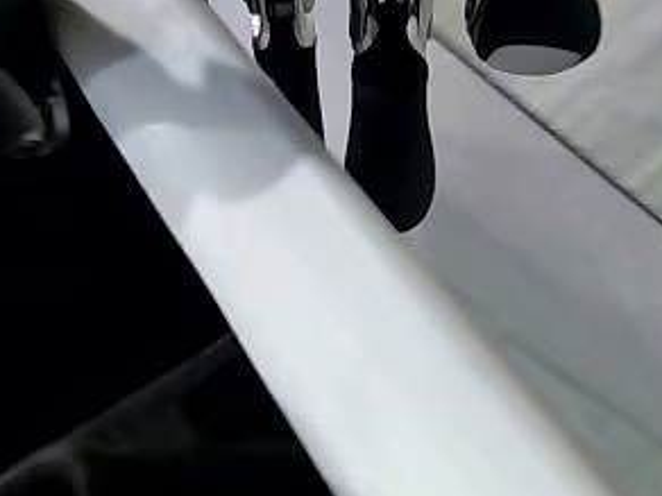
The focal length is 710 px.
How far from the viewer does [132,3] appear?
0.294ft

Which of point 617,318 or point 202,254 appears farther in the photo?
point 617,318

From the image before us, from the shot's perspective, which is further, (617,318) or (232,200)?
(617,318)

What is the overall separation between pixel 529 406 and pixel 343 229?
28 millimetres

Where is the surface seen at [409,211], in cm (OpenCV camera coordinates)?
(1.7, -0.8, 15.5)

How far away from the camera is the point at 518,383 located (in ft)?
0.241

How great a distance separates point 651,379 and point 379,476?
0.694 metres

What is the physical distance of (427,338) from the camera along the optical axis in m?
0.074

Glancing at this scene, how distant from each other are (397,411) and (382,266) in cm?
1.8

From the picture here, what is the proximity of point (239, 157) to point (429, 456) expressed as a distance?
40mm

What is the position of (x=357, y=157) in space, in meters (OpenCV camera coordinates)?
(0.006, -0.020, 0.154)

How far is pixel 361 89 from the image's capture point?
16.6 cm

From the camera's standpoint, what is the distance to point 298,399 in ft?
0.234

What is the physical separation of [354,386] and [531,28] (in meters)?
0.072

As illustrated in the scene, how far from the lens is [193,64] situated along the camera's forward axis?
3.40 inches

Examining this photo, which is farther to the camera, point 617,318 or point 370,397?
point 617,318

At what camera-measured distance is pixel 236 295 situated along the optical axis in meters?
0.077

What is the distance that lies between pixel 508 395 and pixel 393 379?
1.1 cm

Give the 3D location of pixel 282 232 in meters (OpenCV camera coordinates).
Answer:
(-0.006, -0.002, 0.082)

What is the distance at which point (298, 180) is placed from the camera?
8.7cm

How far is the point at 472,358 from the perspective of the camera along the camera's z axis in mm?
73
